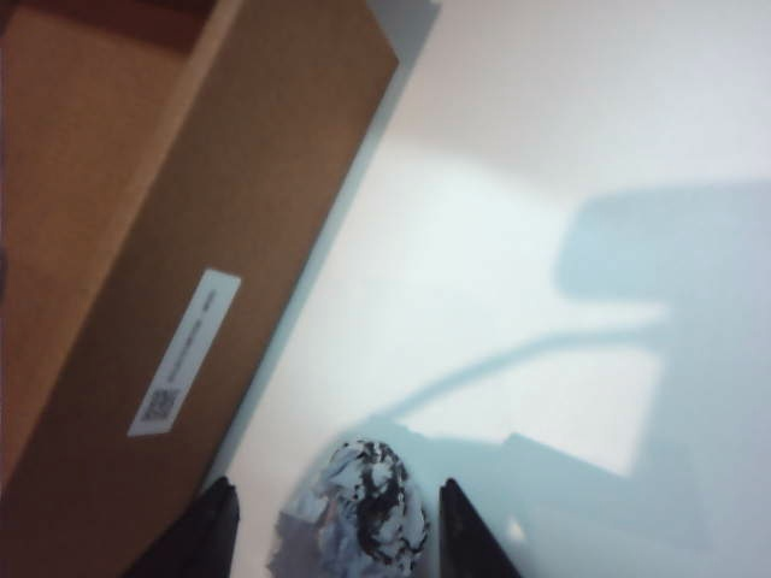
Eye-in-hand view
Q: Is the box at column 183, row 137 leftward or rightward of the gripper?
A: Left.
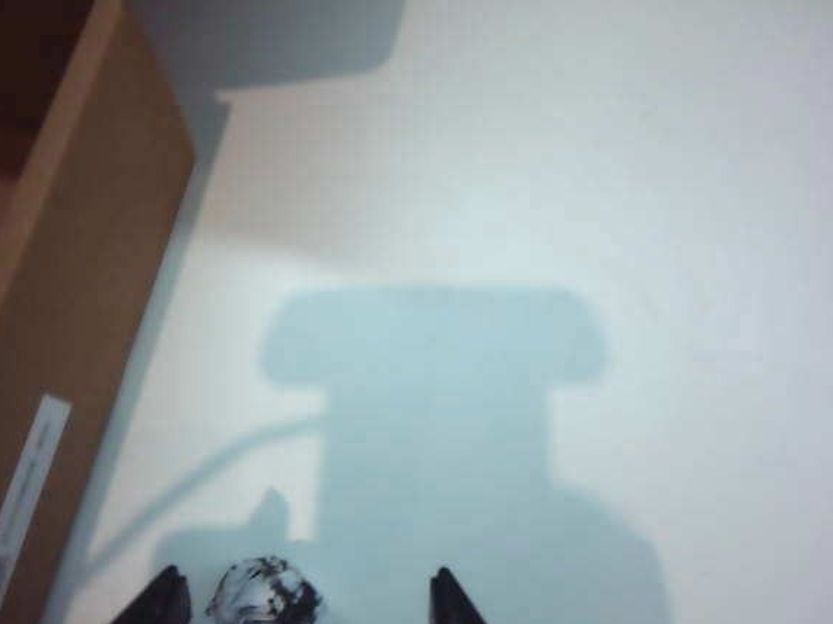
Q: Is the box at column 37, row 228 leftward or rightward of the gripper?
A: Left.
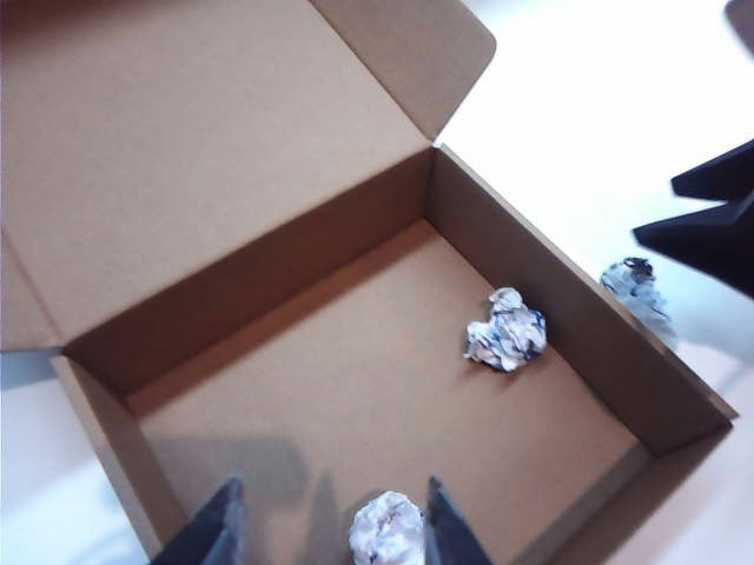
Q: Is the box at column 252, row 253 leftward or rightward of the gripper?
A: Left.
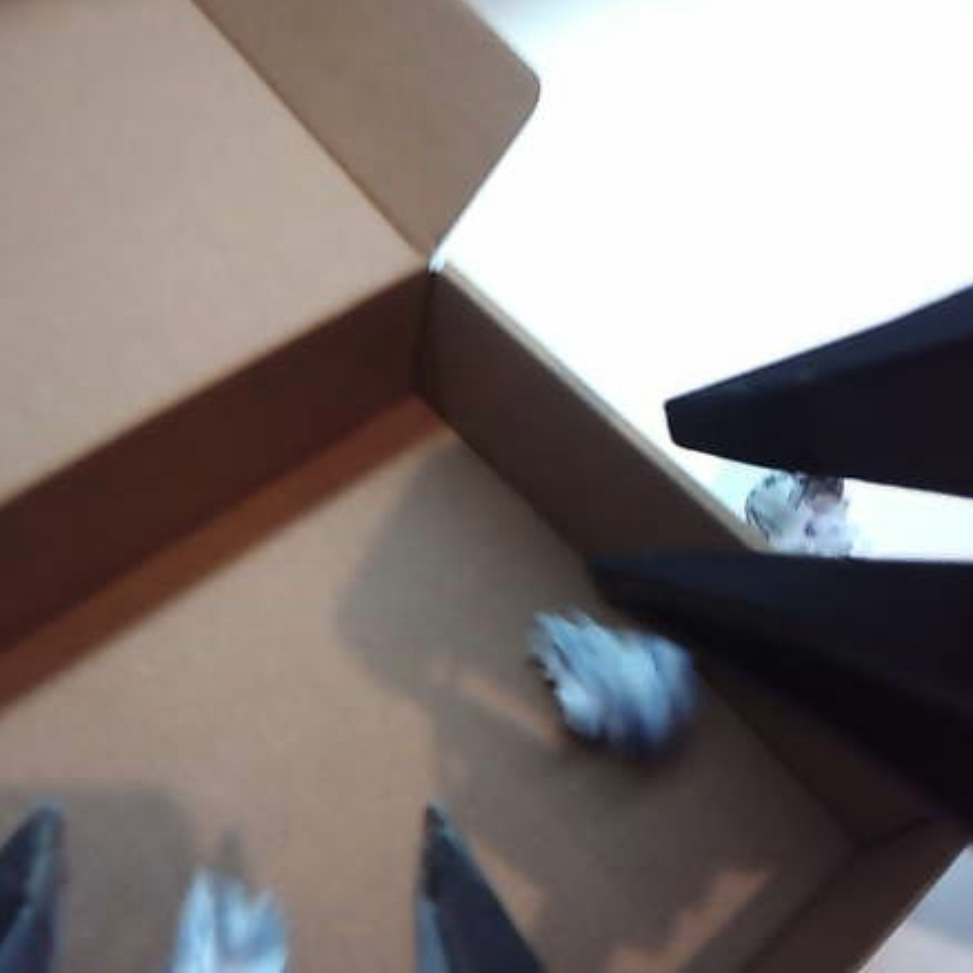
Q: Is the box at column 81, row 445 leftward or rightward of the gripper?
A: Left.
